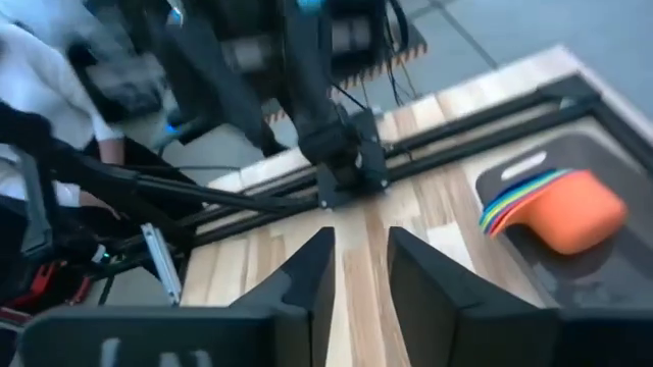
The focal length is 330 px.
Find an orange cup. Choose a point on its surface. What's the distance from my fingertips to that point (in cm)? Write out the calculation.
Where the fingertips would meet: pixel (363, 243), depth ≈ 10.9 cm
Orange cup: pixel (574, 213), depth ≈ 31.8 cm
Ahead = object depth − fingertip depth = 31.8 − 10.9 = 20.9 cm
Right of the fingertips ≈ 22.5 cm
Down from the fingertips ≈ 0.7 cm
Total distance = √(ahead² + right² + down²) = √(20.9² + 22.5² + 0.7²) = 30.7 cm
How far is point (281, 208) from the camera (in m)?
0.588
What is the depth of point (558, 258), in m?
0.367
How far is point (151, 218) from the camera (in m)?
0.591
